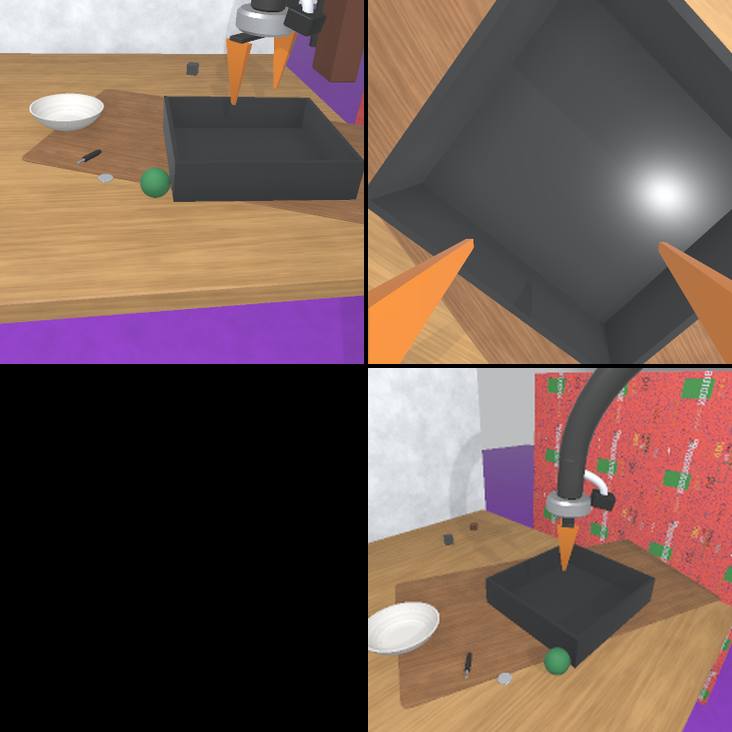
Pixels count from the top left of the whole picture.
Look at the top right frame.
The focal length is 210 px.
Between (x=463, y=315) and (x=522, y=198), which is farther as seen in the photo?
(x=463, y=315)

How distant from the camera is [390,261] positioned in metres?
0.239

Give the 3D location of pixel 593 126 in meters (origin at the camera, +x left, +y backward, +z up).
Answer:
(-0.039, -0.187, 0.048)

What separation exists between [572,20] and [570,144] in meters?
0.099

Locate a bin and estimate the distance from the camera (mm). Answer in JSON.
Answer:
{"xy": [597, 169], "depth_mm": 194}

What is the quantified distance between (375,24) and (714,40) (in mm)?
254

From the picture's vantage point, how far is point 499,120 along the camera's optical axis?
7.60 inches

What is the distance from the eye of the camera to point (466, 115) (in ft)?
0.608

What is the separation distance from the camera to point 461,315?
24.5 cm

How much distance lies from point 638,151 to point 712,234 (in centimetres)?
10.5

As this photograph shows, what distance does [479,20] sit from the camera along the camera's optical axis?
0.180 metres

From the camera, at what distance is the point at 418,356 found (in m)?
0.264

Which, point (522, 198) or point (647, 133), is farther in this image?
point (522, 198)

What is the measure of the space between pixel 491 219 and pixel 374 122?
0.446 ft

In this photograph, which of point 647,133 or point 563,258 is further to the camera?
point 563,258

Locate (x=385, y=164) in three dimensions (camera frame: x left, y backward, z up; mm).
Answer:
(110, -153, 12)

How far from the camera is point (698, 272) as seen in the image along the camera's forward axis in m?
0.077

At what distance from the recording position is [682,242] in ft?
0.662
